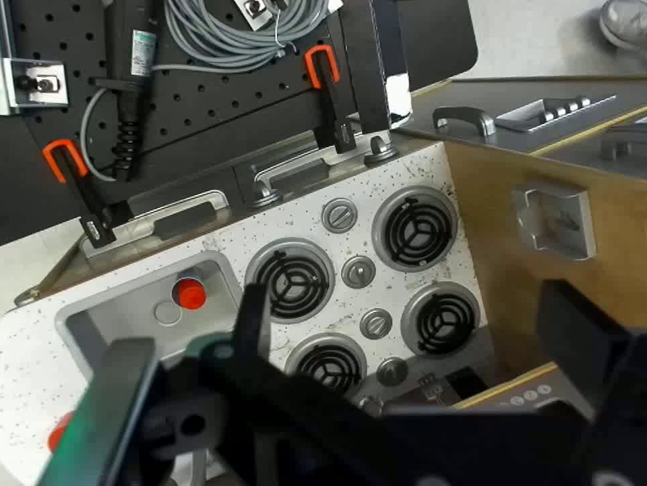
1. What is the distance between the camera and the tall wooden side panel at (646, 269)?
[A] 0.114 m [B] 0.218 m [C] 0.418 m
[C]
2. Give the depth of point (313, 239) relative to the camera.
[A] 0.213 m [B] 0.708 m [C] 1.292 m [D] 0.388 m
[B]
3. How far is point (489, 371) from where the picture was taken?
[A] 0.795 m [B] 0.400 m
[A]
4. How far is point (456, 398) from me, looking through this camera?
[A] 0.746 m [B] 0.412 m
[A]
5. So how far away from us is point (295, 267) in this picture?
[A] 1.227 m [B] 0.410 m [C] 2.124 m [D] 0.709 m
[D]
